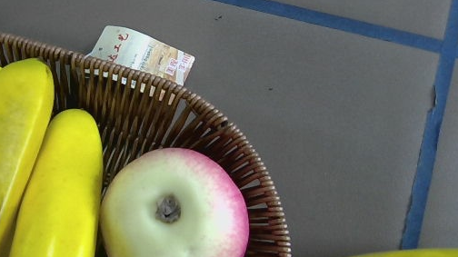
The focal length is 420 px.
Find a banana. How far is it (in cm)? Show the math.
Location: (55, 233)
Edges: (16, 224), (95, 237)
Span in the image = √((95 − 16)² + (237 − 224)²) = 80 px
Real span ≈ 3.7 cm
Distance = focal length × real span / span in the image = 420 × 3.7 / 80 = 19.4 cm
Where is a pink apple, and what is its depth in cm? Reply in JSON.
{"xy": [174, 219], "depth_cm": 20.5}
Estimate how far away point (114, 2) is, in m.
0.319
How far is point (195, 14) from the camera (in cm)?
31.1
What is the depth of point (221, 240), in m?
0.206
